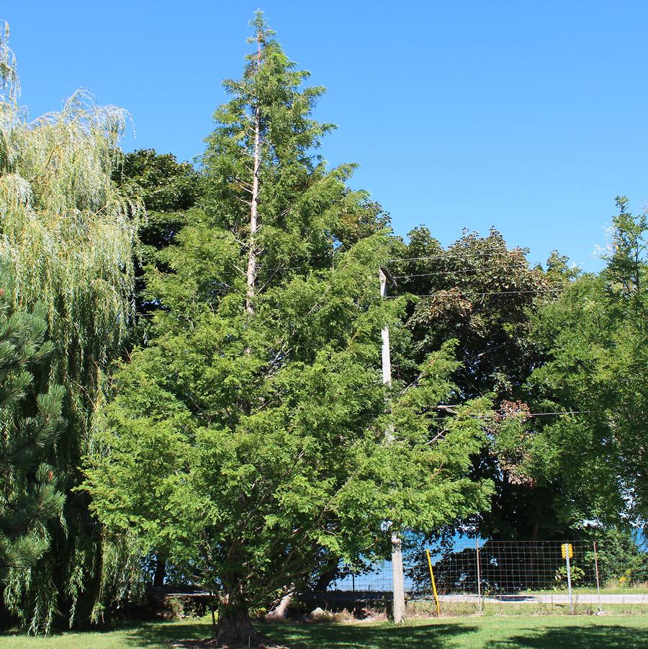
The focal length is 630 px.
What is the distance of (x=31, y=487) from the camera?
9664mm

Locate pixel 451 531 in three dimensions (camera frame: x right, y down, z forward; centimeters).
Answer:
(413, 673, 2033)

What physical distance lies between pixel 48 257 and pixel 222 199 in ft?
10.4

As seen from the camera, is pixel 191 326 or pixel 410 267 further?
pixel 410 267

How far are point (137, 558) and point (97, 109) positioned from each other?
9.43m

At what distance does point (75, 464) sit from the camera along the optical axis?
450 inches

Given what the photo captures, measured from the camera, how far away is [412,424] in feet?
31.3

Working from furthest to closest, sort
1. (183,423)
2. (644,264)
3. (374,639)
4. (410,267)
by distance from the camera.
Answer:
(410,267)
(374,639)
(183,423)
(644,264)

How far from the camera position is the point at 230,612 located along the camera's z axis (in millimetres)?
9430

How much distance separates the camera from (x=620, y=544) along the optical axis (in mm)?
20094

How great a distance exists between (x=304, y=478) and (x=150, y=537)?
84.7 inches

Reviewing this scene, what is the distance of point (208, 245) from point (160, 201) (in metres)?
8.97

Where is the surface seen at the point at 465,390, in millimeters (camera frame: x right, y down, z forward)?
(4609, 2158, 20391)

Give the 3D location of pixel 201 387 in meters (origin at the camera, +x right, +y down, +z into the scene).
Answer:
(-1.70, 0.87, 8.66)

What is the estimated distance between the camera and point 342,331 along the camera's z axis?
32.3 feet

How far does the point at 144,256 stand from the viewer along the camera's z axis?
52.4ft

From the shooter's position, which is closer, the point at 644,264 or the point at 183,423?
the point at 644,264

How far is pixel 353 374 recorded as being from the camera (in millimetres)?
8211

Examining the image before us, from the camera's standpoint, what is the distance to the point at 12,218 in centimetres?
1088

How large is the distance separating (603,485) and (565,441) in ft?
2.88

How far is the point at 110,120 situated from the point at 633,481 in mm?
12224

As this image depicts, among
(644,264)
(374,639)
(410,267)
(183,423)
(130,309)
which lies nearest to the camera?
(644,264)

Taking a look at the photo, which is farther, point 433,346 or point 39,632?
point 433,346
